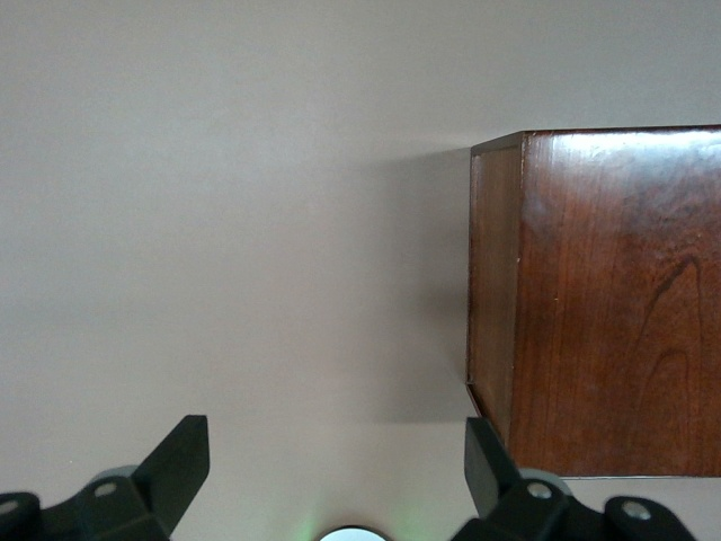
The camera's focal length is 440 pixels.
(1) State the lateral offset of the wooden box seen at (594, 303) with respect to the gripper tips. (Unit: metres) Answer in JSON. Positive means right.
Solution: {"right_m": 0.224}
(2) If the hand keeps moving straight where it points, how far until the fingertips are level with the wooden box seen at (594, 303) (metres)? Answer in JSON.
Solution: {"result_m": 0.243}
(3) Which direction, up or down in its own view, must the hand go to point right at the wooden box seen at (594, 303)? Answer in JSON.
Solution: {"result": "up"}
